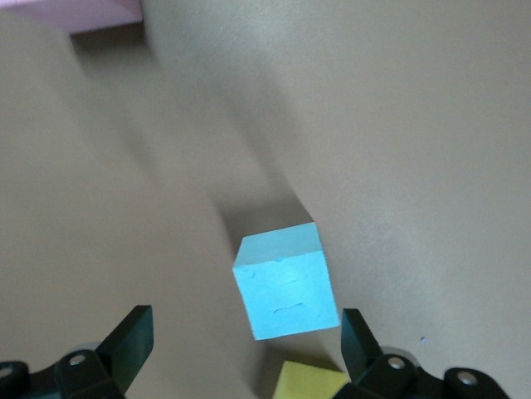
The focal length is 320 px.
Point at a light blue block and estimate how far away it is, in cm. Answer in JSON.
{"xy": [282, 283], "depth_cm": 21.5}
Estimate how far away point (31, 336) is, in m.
0.313
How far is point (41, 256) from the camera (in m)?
0.288
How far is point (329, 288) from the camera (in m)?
0.214
